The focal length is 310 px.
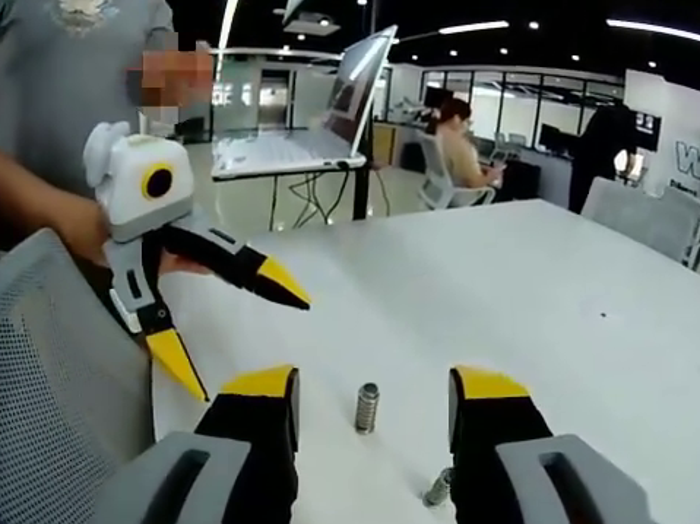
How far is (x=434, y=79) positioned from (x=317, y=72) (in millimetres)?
2415

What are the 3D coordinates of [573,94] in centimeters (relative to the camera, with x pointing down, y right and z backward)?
(-299.2, 408.3, -393.8)

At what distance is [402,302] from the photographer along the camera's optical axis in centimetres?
41.6

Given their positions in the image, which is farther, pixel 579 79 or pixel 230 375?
pixel 579 79

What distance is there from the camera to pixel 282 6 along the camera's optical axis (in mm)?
3693

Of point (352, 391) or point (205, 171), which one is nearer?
point (352, 391)

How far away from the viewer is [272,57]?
4.842 m

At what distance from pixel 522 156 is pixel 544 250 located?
188.16 inches

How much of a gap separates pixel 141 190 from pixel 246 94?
19.690 feet

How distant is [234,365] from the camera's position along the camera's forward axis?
0.293m

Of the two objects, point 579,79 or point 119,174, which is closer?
point 119,174

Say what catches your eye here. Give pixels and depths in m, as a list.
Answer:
- spring [366, 406]: 0.223 m

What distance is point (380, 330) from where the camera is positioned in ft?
1.194

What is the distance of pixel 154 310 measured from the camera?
0.548ft

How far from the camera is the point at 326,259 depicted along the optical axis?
1.711 ft

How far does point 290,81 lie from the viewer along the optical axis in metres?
5.071

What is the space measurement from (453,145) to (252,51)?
16.357ft

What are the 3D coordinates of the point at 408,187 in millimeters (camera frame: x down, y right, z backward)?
(-1014, 797, -4092)
